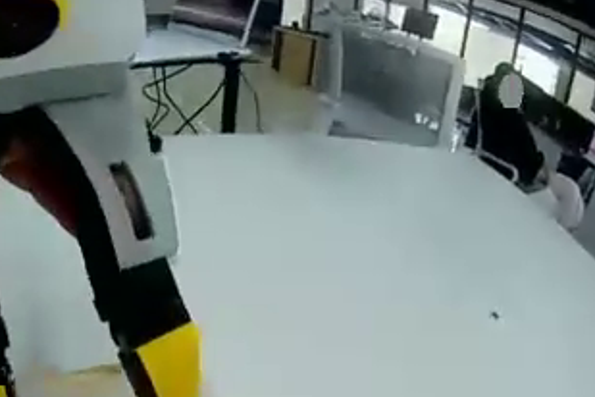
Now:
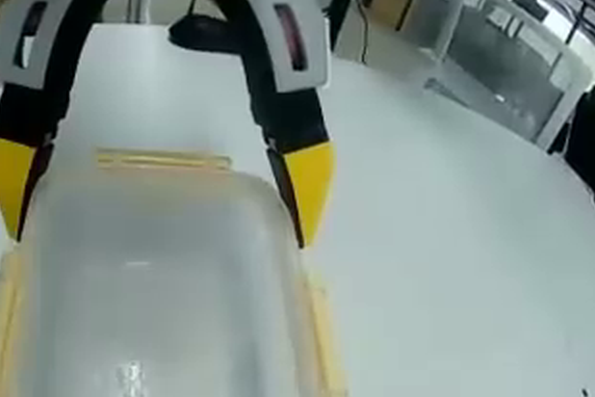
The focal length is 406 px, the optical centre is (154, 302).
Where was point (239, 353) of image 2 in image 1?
hidden
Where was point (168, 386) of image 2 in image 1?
hidden
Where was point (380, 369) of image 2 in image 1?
[285, 333]
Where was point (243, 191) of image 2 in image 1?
hidden
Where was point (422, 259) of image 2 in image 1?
[312, 260]
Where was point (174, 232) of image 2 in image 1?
hidden
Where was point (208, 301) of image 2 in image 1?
hidden
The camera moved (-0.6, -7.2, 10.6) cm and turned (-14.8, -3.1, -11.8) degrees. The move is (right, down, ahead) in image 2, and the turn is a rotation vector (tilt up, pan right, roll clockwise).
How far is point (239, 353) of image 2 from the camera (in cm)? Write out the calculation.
Same point in image 1: hidden, so can't triangulate
Estimated depth ≈ 16.8 cm
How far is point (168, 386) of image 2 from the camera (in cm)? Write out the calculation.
Same point in image 1: hidden, so can't triangulate
Estimated depth ≈ 15.8 cm
